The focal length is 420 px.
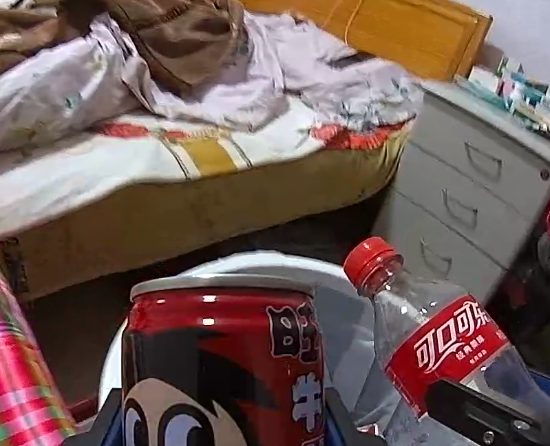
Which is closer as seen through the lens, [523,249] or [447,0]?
[523,249]

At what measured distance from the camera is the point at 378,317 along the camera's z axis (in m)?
0.20

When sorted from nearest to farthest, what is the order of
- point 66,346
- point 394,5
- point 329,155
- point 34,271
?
point 34,271, point 66,346, point 329,155, point 394,5

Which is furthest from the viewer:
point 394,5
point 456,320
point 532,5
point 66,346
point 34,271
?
point 394,5

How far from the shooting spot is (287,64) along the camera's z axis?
1.18 meters

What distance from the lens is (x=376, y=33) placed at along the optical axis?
1374 mm

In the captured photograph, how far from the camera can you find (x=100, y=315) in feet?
2.46

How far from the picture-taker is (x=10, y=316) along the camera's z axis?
23.2 centimetres

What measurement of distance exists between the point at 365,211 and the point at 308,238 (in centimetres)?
19.1

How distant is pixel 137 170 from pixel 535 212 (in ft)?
2.70

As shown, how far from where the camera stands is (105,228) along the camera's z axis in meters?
0.61

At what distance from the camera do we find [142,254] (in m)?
0.68

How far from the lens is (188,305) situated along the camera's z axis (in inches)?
3.68

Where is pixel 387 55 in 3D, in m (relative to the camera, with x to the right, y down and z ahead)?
(0.394, -0.587, 1.354)

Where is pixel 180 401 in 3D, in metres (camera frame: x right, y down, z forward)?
(-0.020, 0.037, 0.082)

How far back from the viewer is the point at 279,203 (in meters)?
0.86

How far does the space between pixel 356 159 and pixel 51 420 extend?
0.88 metres

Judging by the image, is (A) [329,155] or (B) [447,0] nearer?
(A) [329,155]

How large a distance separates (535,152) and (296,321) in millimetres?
925

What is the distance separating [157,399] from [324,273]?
9.61 inches

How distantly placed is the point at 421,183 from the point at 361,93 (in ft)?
0.97

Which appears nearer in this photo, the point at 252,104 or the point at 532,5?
the point at 252,104

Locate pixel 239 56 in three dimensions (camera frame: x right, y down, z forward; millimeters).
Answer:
(-80, -433, 1031)
